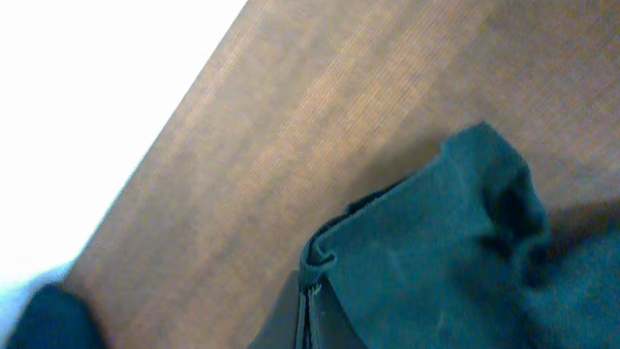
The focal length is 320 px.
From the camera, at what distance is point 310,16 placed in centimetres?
20.8

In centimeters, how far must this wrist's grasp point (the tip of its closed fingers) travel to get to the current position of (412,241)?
8.5

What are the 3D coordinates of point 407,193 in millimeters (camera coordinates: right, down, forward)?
(49, 9, 160)

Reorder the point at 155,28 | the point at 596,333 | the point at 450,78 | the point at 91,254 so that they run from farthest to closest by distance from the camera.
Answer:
the point at 91,254 → the point at 155,28 → the point at 450,78 → the point at 596,333

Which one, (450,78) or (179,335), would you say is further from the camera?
(179,335)

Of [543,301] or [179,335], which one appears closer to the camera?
[543,301]

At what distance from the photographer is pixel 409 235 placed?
162mm

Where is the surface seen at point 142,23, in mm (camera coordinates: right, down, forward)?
(-105, -95, 195)

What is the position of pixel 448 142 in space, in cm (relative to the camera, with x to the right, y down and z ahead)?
(7.0, -1.6, 16.0)

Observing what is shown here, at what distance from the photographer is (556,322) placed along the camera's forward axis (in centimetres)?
13.6

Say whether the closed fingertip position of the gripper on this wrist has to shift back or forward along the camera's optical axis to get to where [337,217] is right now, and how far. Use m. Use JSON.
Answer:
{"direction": "forward", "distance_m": 0.087}

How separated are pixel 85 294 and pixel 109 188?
95 mm

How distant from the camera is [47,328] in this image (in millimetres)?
247

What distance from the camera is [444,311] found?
157mm

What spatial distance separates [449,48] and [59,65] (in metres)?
0.220

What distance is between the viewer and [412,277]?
0.163 meters

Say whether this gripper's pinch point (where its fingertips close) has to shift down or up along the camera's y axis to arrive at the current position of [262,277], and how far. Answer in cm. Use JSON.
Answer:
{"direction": "down", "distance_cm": 3.1}

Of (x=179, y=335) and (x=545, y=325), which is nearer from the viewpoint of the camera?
(x=545, y=325)

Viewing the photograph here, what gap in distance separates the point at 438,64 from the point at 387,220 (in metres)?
0.091

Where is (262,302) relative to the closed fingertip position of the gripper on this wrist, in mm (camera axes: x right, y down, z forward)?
(-30, 47, 103)

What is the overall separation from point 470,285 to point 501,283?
1.4 centimetres

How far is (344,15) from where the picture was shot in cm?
19.9

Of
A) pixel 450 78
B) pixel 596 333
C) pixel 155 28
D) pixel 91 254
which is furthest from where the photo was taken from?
pixel 91 254

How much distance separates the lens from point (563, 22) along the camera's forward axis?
154 mm

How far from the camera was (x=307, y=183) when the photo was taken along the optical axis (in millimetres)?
193

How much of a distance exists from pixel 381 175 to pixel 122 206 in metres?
0.214
